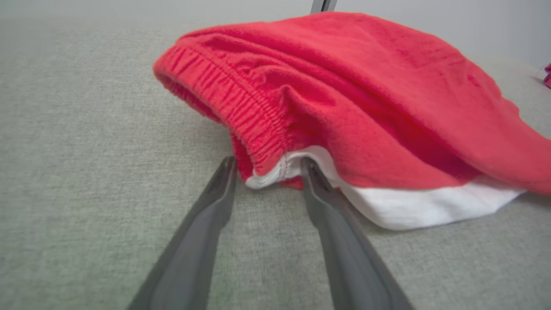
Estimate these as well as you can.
The photo places the surface at <187, 154> at a depth of 12.0 cm.
The distance between the lens and the surface at <477, 208> is 11.8 cm.
Relative to the camera, the garment @ <344, 86> sits at a depth of 9.9 cm.
Between the surface at <469, 104> and the surface at <69, 289>, the one lying at greater depth is the surface at <469, 104>.
The distance from the camera to the surface at <292, 24> is 11.9 cm.
The vector from the garment @ <344, 86> to the surface at <187, 154> has a length of 9.2 cm.
The straight-line distance between the surface at <69, 289> and the surface at <44, 140> is 8.9 cm.
